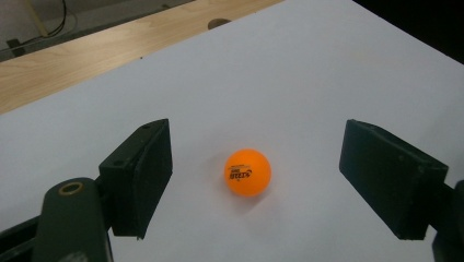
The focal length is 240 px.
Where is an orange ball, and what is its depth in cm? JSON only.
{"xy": [246, 168], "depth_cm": 18.7}
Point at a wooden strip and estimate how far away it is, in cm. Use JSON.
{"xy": [36, 74], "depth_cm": 28.4}
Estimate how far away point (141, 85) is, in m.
0.268
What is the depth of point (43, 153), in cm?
21.3
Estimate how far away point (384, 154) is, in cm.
7.8
